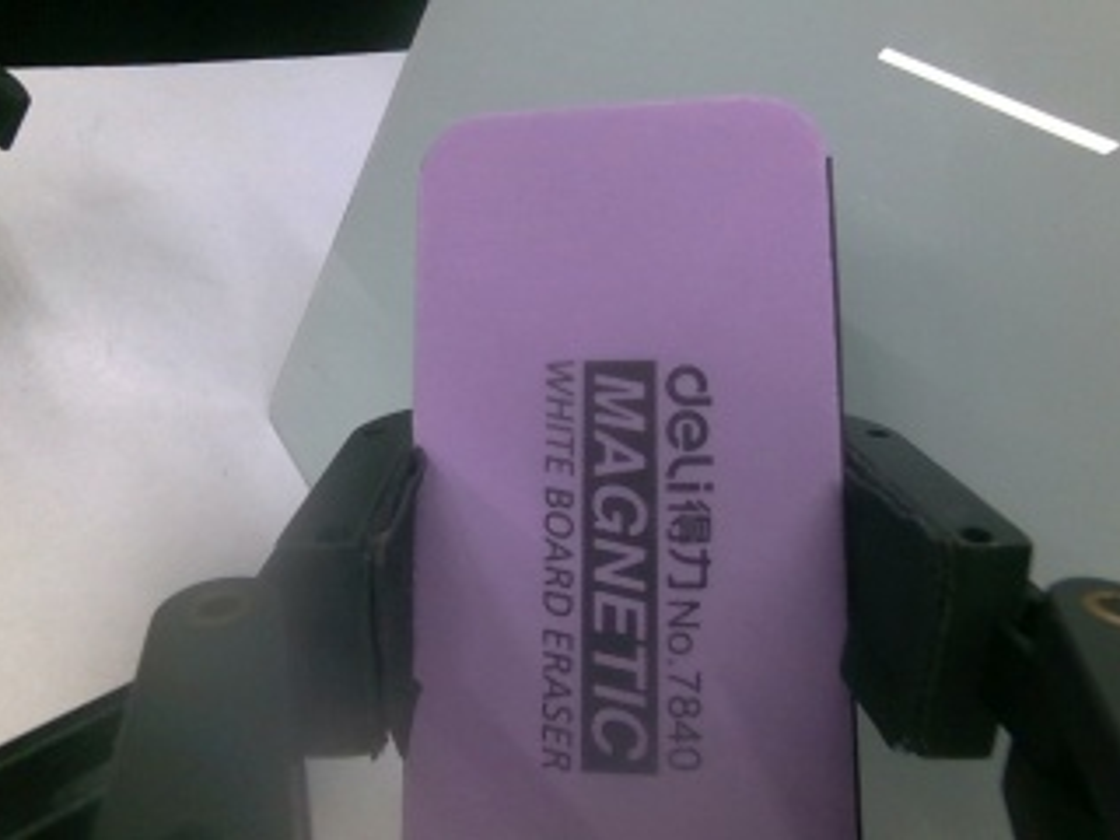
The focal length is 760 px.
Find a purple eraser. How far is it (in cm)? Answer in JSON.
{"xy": [635, 712], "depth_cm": 7.3}
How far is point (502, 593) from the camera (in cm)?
7.6
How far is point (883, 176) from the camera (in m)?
0.120
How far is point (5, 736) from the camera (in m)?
0.166
